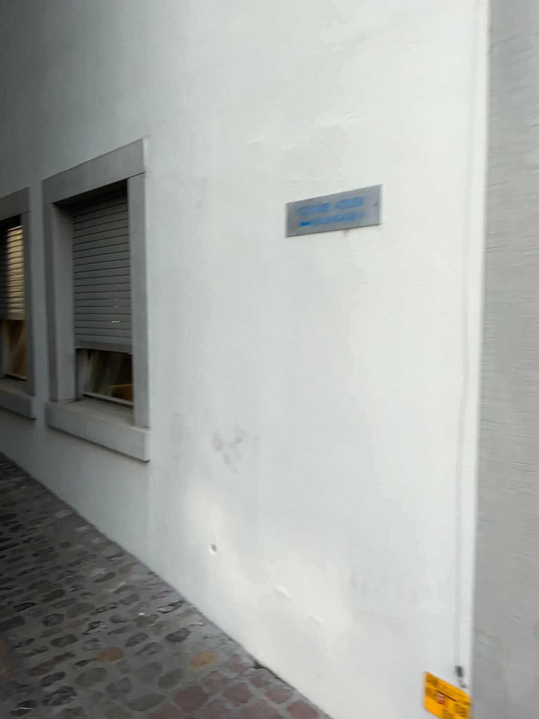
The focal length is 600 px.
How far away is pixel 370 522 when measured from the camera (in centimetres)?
176

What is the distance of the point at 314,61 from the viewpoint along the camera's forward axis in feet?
6.00

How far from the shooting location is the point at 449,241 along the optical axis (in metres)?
1.50

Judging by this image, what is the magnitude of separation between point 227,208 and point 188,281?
373mm

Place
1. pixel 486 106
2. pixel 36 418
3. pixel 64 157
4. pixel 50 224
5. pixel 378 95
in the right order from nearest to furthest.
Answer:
pixel 486 106 → pixel 378 95 → pixel 64 157 → pixel 50 224 → pixel 36 418

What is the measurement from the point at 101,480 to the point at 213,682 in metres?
1.36

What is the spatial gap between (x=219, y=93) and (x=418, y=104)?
0.93m

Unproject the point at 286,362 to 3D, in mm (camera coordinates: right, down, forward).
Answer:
(53, 17, 2006)

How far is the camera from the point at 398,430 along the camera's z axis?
5.46 ft

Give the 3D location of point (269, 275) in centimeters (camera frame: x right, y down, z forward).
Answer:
(0, -28, 205)

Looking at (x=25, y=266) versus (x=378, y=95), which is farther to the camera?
(x=25, y=266)

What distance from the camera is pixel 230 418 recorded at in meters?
2.27

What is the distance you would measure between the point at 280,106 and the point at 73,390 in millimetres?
2298

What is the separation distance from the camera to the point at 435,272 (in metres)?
1.54

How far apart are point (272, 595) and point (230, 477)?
450mm

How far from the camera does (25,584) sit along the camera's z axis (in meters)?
2.66

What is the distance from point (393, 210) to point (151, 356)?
4.58ft

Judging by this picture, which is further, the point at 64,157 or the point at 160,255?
the point at 64,157

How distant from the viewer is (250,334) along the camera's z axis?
7.05ft

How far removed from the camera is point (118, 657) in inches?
86.1

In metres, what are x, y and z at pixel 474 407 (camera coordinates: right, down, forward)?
(0.50, 0.12, 1.47)

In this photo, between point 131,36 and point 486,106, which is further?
point 131,36

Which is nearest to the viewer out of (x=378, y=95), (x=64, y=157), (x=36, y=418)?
(x=378, y=95)
